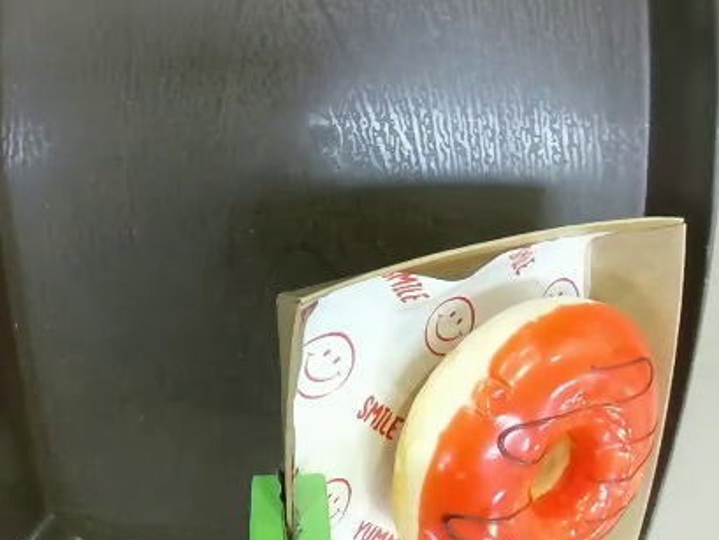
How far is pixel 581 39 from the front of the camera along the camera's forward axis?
0.714 ft

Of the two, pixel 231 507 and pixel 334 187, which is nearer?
pixel 334 187

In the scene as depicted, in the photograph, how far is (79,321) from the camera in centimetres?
22.9

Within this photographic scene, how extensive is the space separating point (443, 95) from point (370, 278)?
9.9 cm

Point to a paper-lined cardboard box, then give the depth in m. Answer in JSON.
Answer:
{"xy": [663, 312], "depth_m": 0.182}

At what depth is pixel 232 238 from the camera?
8.90 inches

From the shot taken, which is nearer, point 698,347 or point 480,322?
point 480,322

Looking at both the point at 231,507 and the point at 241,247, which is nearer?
the point at 241,247

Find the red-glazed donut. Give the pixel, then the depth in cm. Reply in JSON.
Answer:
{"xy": [531, 442], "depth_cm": 15.5}

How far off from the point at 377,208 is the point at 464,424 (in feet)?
0.322

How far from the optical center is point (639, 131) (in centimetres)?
22.8

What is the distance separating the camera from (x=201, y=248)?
8.90 inches

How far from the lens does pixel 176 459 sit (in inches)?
9.74

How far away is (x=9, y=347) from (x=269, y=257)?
0.370ft

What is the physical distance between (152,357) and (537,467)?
149 millimetres

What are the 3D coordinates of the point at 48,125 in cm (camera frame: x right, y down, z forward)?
(-11.2, -5.5, 20.9)

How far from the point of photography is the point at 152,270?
0.742 ft

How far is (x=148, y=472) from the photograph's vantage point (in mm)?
248

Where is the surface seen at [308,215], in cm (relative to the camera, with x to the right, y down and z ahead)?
(-1.8, -1.9, 22.6)
